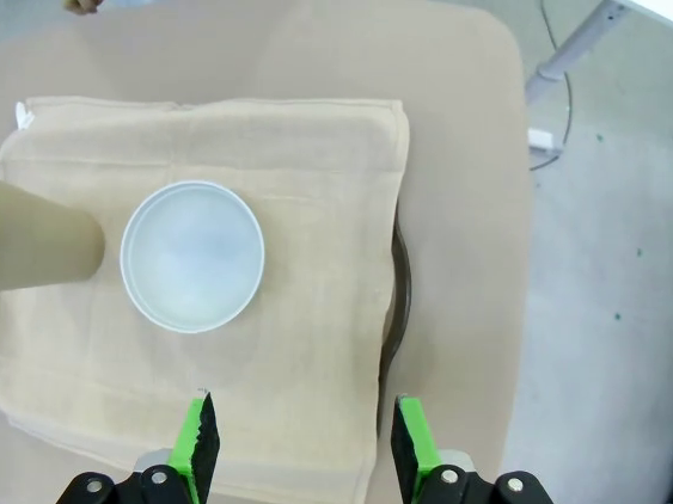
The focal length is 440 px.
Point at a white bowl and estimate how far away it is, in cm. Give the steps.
Location: (194, 256)
Edges: (192, 182), (192, 333)
Size in the image = 333 - 182 = 151 px
Actual size ~ 12.5 cm
Depth = focal length * actual size / size in the image = 440 * 12.5 / 151 = 36.4 cm
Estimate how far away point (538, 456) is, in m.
1.06
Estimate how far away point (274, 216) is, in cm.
36.7
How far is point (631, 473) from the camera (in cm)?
98.7
